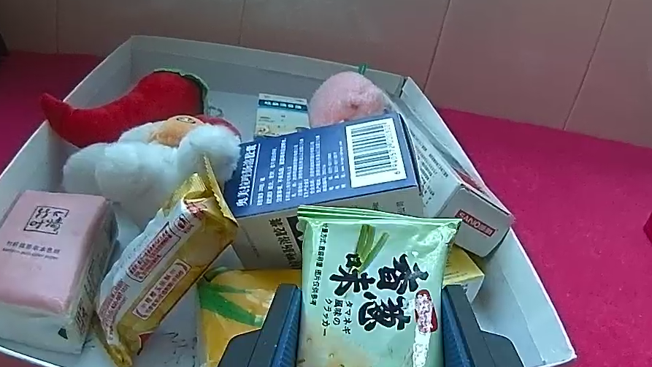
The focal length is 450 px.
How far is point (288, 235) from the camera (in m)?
0.175
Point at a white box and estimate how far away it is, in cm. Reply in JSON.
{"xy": [527, 292], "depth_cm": 20.2}
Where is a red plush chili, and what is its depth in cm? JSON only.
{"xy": [118, 113], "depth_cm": 23.2}
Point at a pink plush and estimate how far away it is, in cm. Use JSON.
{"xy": [344, 99], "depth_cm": 28.4}
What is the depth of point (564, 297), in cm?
25.6
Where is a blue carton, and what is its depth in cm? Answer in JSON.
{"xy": [323, 183], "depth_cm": 17.5}
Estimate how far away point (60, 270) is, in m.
0.143
